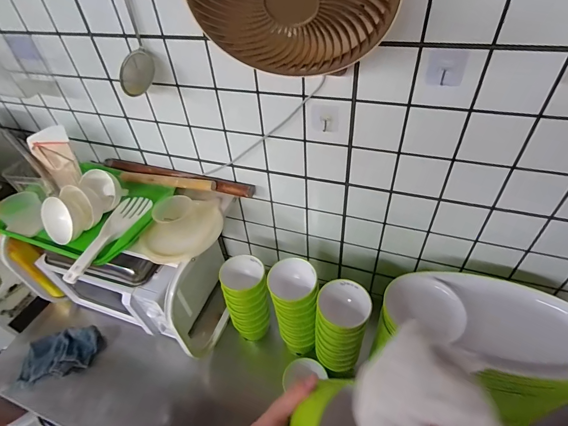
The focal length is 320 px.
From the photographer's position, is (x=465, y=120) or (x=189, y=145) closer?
(x=465, y=120)

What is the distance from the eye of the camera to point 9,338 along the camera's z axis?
107.2cm

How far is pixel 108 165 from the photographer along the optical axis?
1011 mm

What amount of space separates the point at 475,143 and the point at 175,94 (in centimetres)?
65.4

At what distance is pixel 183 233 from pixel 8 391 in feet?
2.38

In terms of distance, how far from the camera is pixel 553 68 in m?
0.48

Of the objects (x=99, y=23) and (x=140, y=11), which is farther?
(x=99, y=23)

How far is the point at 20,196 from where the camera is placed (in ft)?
2.76

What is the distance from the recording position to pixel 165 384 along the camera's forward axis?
2.920ft

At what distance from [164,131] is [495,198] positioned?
2.651ft

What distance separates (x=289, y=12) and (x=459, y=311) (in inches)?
23.57

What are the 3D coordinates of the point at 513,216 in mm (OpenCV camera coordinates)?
(483, 8, 669)

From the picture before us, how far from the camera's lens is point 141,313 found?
0.86m

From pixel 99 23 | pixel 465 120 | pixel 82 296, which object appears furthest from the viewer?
pixel 82 296

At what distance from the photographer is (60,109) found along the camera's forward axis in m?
0.96

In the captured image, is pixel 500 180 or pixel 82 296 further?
pixel 82 296

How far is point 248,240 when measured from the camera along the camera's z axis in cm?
104.3

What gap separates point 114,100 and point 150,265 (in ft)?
1.52

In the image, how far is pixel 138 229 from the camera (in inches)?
30.44

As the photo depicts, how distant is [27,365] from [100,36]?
0.94m

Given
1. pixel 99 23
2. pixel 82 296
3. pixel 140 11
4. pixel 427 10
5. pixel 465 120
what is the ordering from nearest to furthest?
pixel 427 10 < pixel 465 120 < pixel 140 11 < pixel 99 23 < pixel 82 296

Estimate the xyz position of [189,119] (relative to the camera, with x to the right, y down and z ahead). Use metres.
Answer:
(-0.238, -0.236, 0.802)

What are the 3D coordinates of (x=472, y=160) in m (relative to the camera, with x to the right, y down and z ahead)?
(0.366, -0.102, 0.617)
